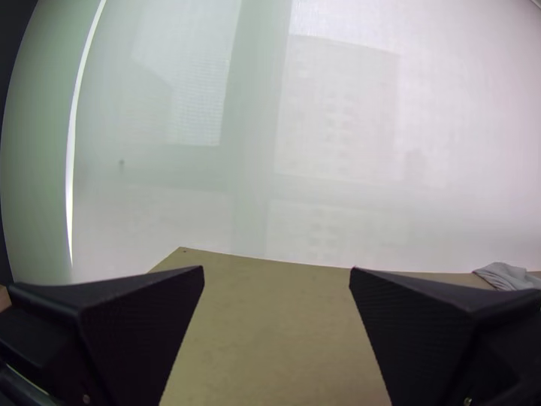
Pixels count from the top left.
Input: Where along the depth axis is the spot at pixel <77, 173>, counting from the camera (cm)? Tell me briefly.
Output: The camera is 61.0 centimetres from the spot at pixel <77, 173>.
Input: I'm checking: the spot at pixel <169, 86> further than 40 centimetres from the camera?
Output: Yes
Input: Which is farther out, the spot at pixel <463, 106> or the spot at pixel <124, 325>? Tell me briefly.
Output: The spot at pixel <463, 106>, I'd say.
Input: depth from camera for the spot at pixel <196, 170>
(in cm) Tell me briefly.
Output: The camera is 58.4 centimetres from the spot at pixel <196, 170>.
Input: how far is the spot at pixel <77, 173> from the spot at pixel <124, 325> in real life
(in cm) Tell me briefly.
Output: approx 78.5 centimetres
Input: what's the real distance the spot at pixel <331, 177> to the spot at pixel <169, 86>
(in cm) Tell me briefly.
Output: I'd say 45.2 centimetres.
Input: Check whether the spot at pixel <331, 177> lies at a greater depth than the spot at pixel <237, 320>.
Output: Yes
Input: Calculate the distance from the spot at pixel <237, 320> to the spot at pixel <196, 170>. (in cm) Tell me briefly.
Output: 37.0 centimetres
